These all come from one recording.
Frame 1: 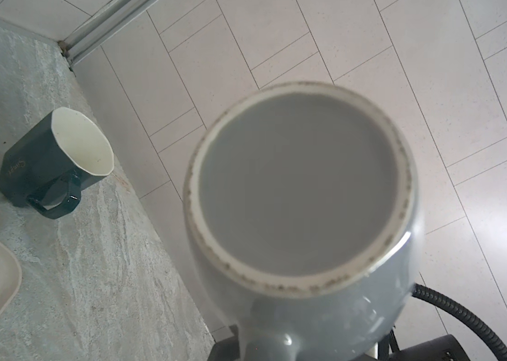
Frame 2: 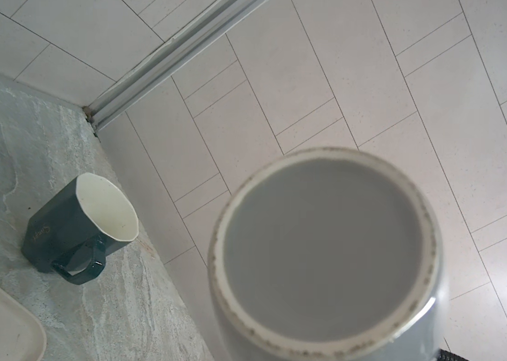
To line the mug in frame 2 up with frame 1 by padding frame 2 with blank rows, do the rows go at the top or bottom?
Bottom
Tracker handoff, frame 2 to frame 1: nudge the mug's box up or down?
Up
